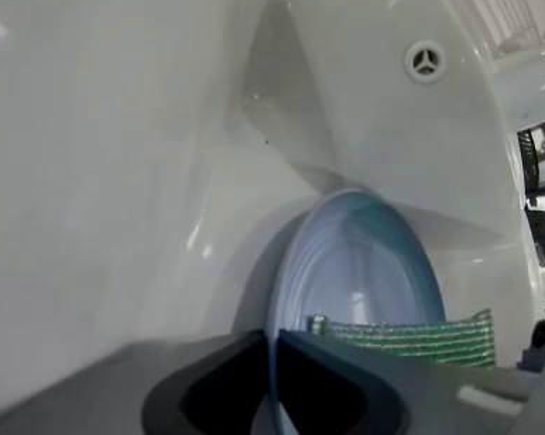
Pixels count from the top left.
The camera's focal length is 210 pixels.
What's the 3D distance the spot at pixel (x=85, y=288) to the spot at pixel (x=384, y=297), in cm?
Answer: 22.2 centimeters
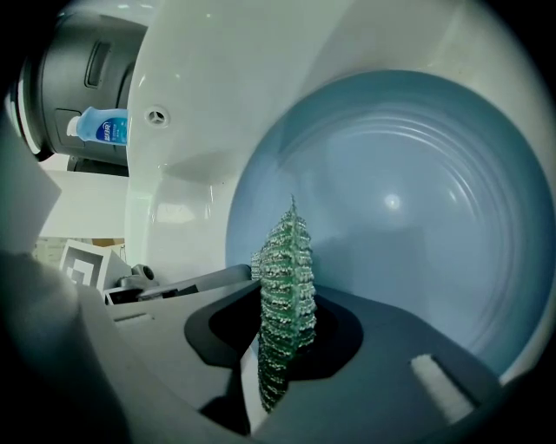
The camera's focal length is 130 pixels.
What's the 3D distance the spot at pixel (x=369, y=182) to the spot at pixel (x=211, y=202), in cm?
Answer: 20.2 centimeters
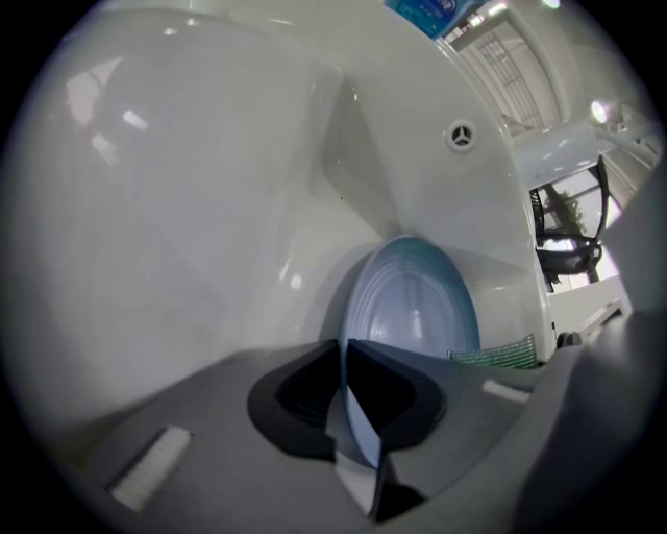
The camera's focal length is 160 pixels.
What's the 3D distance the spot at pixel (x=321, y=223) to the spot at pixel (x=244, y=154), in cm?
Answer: 7.2 centimeters
